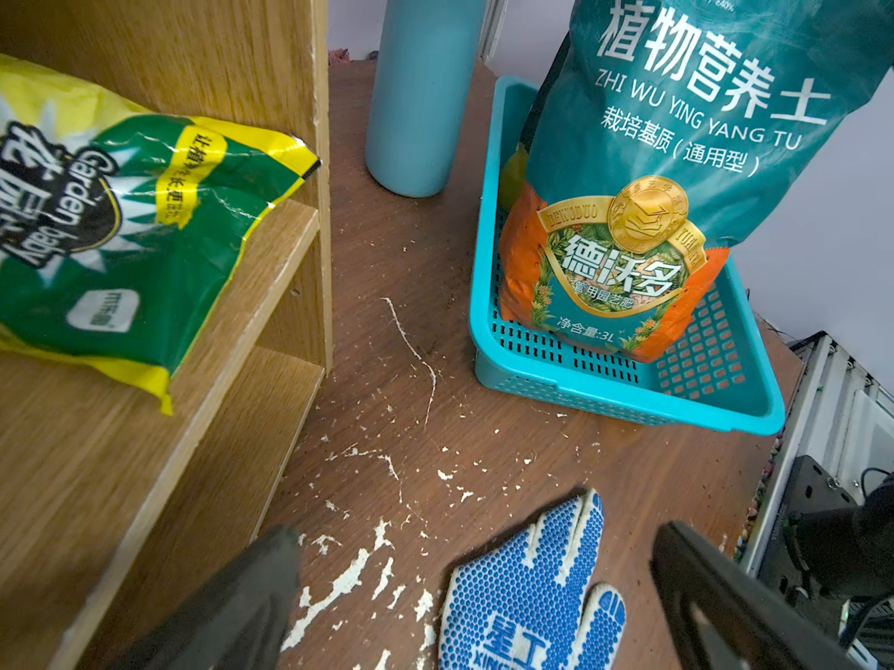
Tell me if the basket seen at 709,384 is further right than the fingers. Yes.
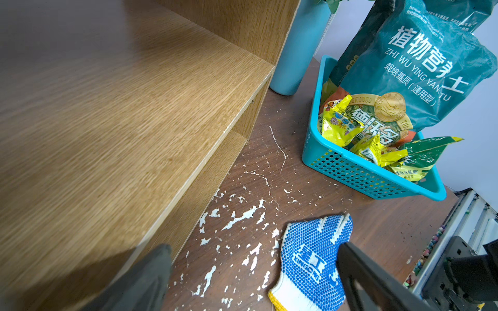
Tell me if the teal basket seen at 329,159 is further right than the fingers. Yes.
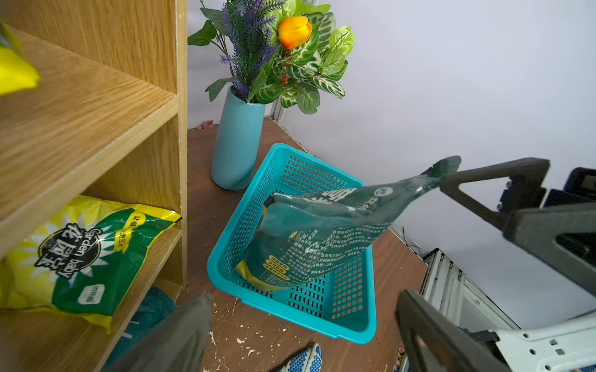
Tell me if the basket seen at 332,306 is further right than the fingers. Yes.
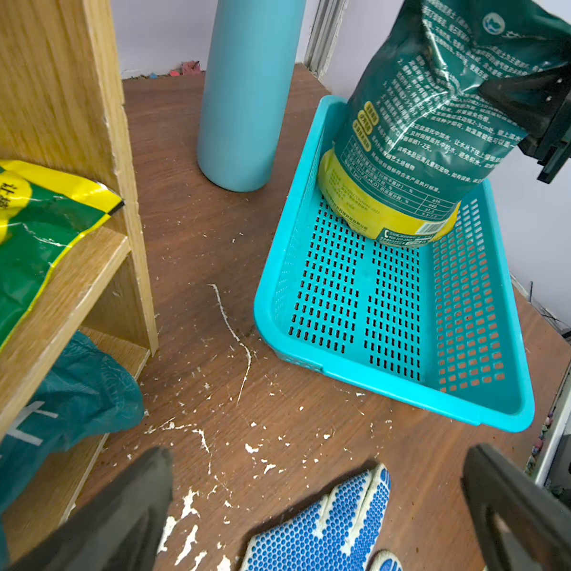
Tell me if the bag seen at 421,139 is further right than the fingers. Yes.
